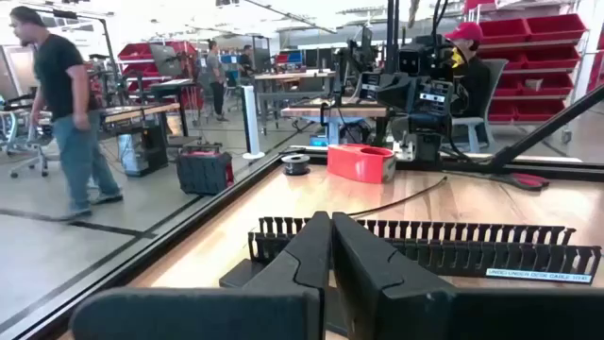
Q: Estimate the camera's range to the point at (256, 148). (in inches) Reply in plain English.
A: Along the camera's viewing axis, the point at (256, 148) is 145.5 in out.
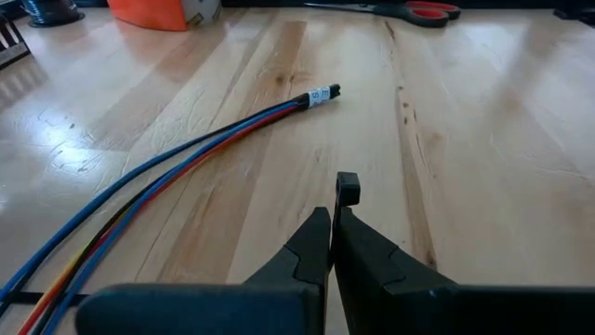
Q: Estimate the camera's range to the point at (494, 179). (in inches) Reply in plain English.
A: Along the camera's viewing axis, the point at (494, 179) is 6.5 in out.
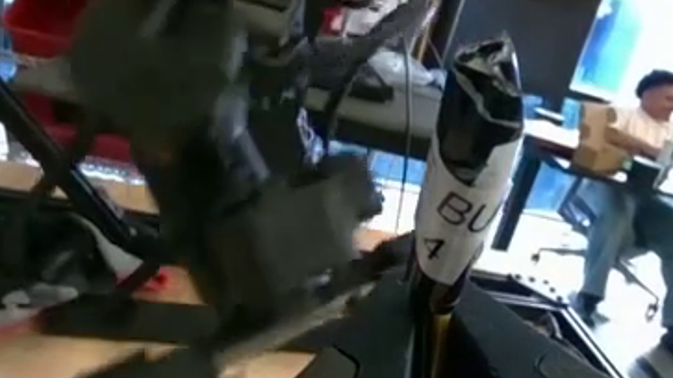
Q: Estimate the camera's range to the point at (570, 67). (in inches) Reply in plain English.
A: Along the camera's viewing axis, the point at (570, 67) is 129.4 in out.
